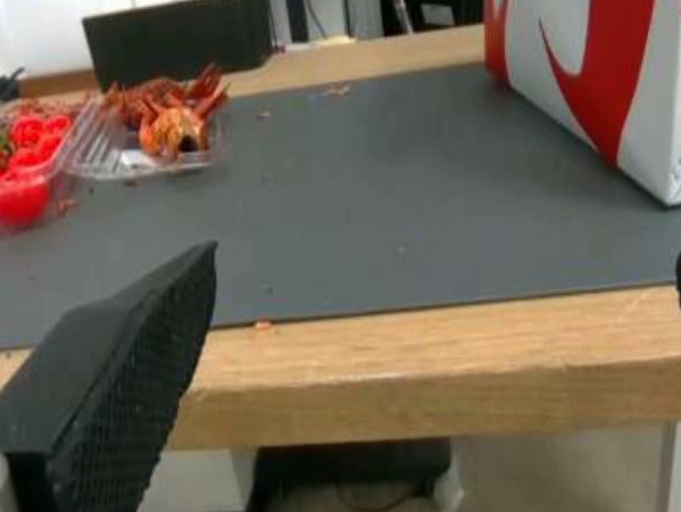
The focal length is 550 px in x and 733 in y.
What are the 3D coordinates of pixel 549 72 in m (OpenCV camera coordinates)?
(0.138, -0.091, 0.348)

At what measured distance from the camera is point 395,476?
1.223 m

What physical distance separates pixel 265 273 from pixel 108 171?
0.694 feet

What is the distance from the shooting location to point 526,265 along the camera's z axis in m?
0.219

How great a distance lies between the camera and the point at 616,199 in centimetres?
25.0

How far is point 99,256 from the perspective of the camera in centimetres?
31.3

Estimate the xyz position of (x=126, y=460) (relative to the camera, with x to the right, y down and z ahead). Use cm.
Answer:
(-3.3, 2.4, 9.0)

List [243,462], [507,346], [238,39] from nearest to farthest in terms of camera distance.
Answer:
[507,346]
[238,39]
[243,462]

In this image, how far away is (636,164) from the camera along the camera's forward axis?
0.260 metres

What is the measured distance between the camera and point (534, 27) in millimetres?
361

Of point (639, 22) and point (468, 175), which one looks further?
point (468, 175)

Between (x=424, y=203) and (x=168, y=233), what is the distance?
0.145 m

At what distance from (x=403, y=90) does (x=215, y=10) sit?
33.4 centimetres

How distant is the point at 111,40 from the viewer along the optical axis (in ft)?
2.492

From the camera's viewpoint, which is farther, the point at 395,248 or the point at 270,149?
the point at 270,149

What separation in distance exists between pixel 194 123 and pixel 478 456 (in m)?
1.012

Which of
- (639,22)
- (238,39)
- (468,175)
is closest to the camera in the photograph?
(639,22)

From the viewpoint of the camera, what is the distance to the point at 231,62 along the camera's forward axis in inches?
29.49

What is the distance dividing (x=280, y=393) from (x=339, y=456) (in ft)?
3.754

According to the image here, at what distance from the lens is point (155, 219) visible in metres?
0.345

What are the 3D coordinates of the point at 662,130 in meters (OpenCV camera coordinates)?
(0.146, -0.043, 0.234)

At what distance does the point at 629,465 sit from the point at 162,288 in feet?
4.143

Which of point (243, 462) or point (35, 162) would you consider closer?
point (35, 162)
